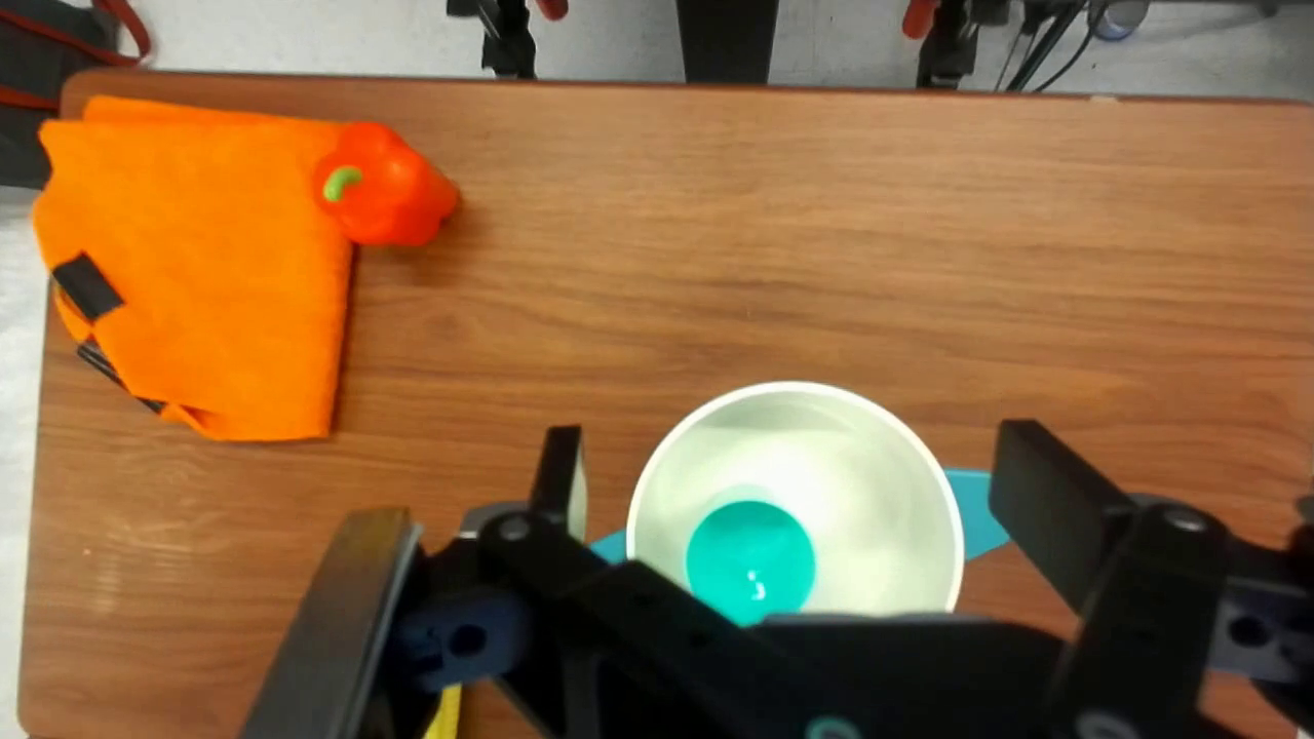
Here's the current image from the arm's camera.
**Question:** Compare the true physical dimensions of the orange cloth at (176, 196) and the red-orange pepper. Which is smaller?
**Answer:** red-orange pepper

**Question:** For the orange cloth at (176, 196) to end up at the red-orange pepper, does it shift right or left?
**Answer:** right

